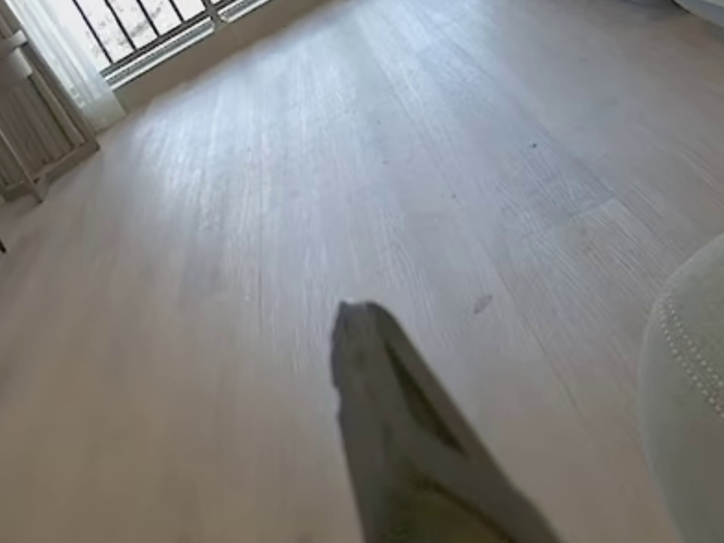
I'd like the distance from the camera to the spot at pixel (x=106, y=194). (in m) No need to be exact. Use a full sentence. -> From where the picture was taken, the spot at pixel (x=106, y=194) is about 2.5 m away.
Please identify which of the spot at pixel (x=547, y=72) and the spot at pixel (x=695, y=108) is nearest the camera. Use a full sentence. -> In this photo, of the spot at pixel (x=547, y=72) and the spot at pixel (x=695, y=108), the one closer to the camera is the spot at pixel (x=695, y=108).
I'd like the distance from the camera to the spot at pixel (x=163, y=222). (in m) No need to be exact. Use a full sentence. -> The range from the camera to the spot at pixel (x=163, y=222) is 2.1 m.
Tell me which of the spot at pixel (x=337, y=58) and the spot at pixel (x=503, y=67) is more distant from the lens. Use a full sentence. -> Of the pair the spot at pixel (x=337, y=58) and the spot at pixel (x=503, y=67), the one farther out is the spot at pixel (x=337, y=58).
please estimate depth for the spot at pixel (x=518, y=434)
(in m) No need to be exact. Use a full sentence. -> The picture puts the spot at pixel (x=518, y=434) at a depth of 1.0 m.
